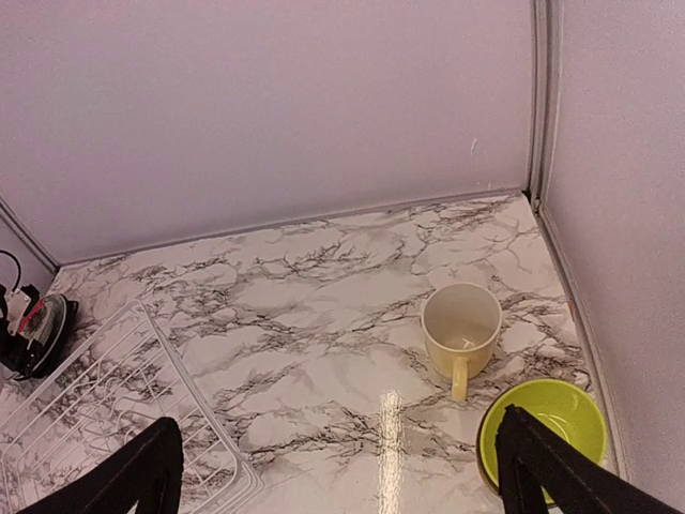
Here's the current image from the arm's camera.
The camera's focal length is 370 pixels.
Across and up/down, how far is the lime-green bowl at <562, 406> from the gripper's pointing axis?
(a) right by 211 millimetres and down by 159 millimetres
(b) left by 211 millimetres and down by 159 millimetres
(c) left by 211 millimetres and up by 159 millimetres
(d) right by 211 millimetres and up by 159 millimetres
a
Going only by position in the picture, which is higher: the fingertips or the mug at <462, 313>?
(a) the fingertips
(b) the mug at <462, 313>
b
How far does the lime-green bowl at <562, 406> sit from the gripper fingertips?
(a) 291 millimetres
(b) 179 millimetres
a
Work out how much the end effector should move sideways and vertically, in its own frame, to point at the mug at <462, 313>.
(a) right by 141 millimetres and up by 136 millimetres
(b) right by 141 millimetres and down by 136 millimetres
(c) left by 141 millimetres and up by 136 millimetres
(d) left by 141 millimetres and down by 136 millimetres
b
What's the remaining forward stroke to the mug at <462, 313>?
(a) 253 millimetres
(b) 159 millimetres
a
